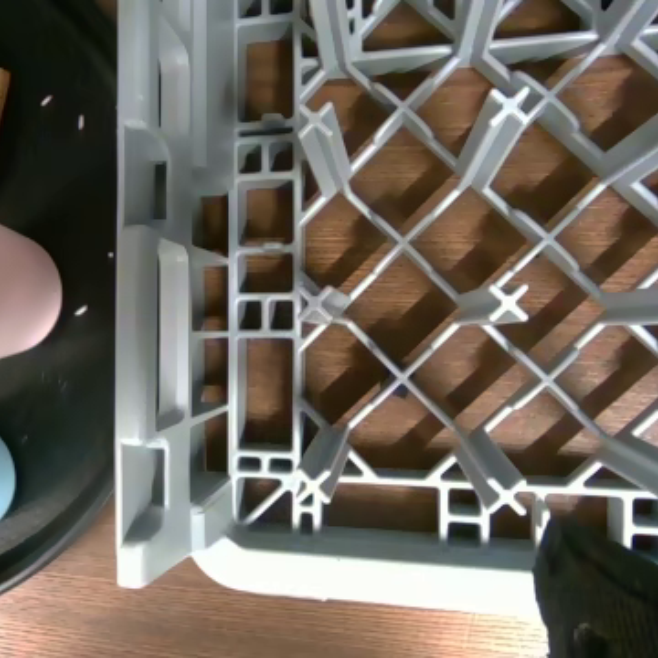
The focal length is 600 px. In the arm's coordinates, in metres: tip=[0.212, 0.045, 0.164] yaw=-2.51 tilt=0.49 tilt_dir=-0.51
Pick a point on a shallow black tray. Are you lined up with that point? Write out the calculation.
Shallow black tray: pixel (39, 393)
Going straight down, the gripper lands at: (332, 420)
Offset right in the picture ≈ -0.147 m
Offset up in the picture ≈ 0.005 m
Picture right, in the arm's axes = (cos(yaw), sin(yaw)) = (cos(-2.51), sin(-2.51)) = (-0.807, -0.590)
Picture up, in the arm's axes = (-sin(yaw), cos(yaw)) = (0.590, -0.807)
Move = offset right · picture right + offset up · picture up = -0.147 · (-0.807, -0.590) + 0.005 · (0.590, -0.807) = (0.122, 0.083) m
Target = tip + move = (0.212, 0.045) + (0.122, 0.083) = (0.334, 0.128) m
Distance to move = √(0.122² + 0.083²) = 0.148 m
Lined up (within 0.02 m)? 0.148 ≥ 0.02, so no
